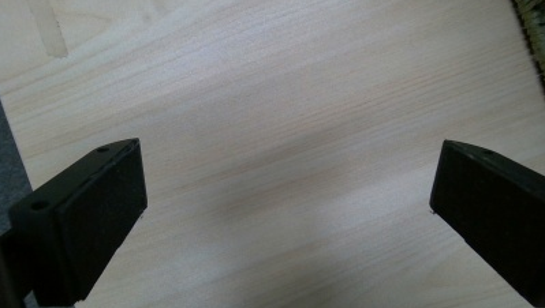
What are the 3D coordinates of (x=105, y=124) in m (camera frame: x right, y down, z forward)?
(-0.078, -0.014, 0.136)

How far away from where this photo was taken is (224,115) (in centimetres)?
13.8

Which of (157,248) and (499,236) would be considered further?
(157,248)

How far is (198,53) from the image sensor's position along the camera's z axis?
0.452 ft

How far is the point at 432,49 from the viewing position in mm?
141

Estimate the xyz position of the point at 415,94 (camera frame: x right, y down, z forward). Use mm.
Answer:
(68, -28, 141)

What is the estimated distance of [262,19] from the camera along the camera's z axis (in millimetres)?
139

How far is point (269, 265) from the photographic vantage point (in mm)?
139

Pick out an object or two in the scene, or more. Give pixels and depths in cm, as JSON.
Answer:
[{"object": "basket", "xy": [534, 27], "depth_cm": 13.5}]

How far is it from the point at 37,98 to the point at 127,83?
0.139 ft

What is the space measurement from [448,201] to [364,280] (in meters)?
0.070

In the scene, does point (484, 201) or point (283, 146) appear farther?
point (283, 146)

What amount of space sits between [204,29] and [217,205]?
83 mm

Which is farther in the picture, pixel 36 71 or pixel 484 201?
pixel 36 71

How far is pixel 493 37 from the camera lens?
0.142 metres

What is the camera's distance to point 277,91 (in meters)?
0.139

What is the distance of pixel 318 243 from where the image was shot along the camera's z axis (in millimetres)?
139

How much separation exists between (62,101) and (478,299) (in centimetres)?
21.7
